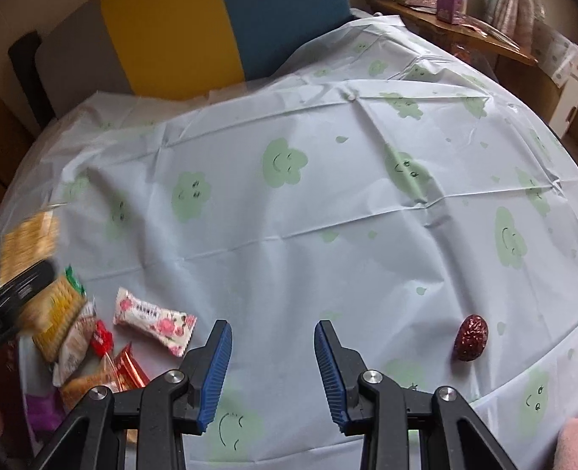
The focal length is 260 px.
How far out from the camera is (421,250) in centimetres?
18.6

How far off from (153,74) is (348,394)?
922mm

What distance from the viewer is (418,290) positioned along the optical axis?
0.562 ft

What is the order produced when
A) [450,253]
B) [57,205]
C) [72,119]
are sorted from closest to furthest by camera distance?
[450,253] < [57,205] < [72,119]

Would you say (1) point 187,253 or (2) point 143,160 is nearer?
(1) point 187,253

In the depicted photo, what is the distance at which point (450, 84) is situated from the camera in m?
0.325

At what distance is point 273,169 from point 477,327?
0.217 m

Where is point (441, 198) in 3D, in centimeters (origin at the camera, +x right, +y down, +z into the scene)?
(13.8, -3.6, 20.6)

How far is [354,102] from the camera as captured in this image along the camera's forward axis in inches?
11.26

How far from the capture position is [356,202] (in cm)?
21.5

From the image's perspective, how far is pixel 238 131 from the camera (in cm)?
28.2

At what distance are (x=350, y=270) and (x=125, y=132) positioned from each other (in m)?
0.595

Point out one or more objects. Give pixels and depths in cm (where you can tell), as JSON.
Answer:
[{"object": "wooden shelf", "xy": [461, 33]}, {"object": "pink flowered candy pack", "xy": [153, 320], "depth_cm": 17.2}, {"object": "yellow cracker pack", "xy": [60, 313], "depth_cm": 17.2}, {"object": "tablecloth", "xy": [321, 224], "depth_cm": 20.8}, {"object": "pale wrapped snack", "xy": [74, 349], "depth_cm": 15.1}, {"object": "red date", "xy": [472, 337], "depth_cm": 13.1}]

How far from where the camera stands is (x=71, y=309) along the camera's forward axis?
0.177 m

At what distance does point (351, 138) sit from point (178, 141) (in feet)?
0.673

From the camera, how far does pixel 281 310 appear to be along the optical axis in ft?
0.581

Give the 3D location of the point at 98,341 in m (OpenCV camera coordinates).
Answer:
(-0.158, 0.085, 0.161)

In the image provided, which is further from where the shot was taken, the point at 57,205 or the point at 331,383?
the point at 57,205
